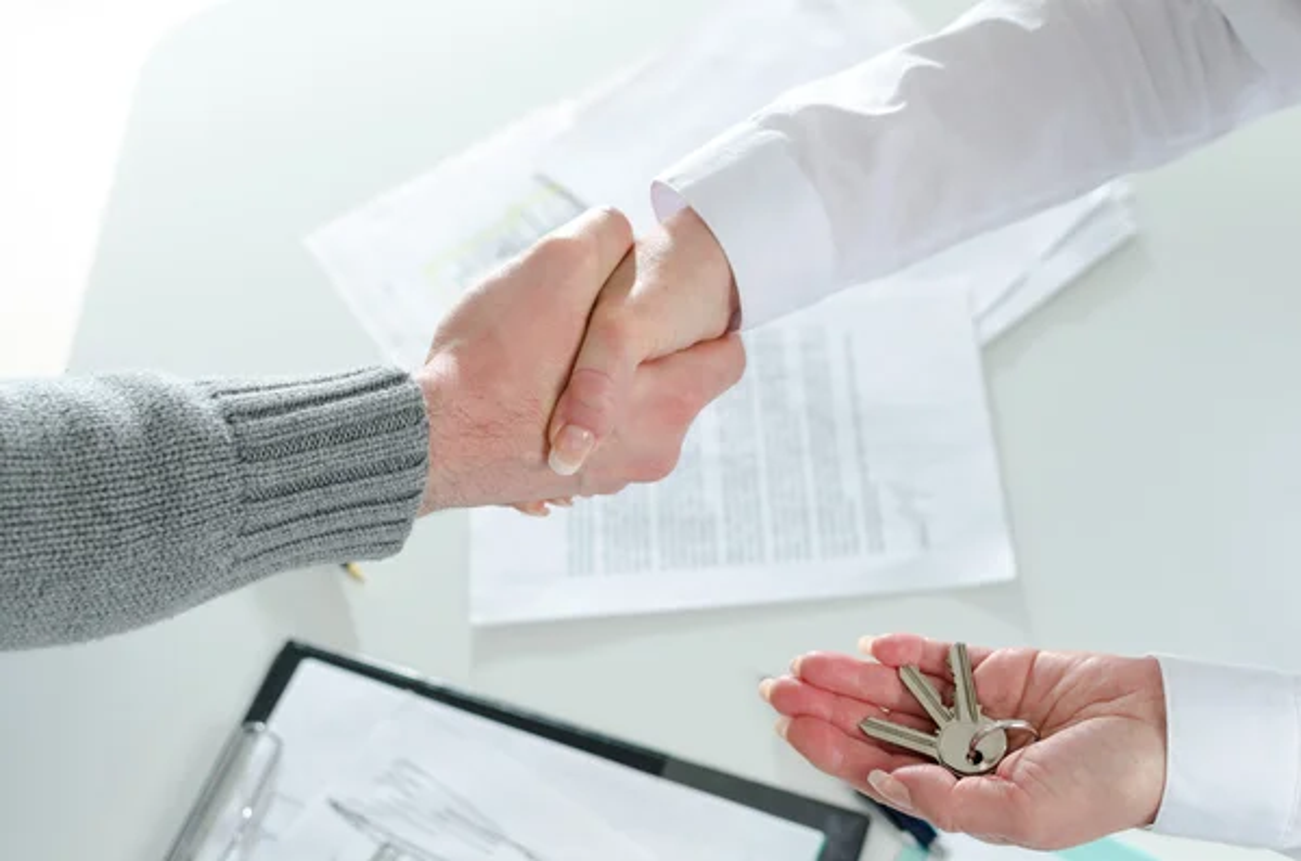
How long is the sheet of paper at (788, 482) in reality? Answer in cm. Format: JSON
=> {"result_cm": 28.9}
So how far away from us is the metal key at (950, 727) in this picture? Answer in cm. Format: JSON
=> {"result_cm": 96.0}
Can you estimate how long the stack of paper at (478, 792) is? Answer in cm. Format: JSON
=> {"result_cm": 26.2}
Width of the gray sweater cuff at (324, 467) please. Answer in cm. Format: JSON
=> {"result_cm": 10.0}
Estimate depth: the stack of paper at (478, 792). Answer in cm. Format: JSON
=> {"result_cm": 101.2}
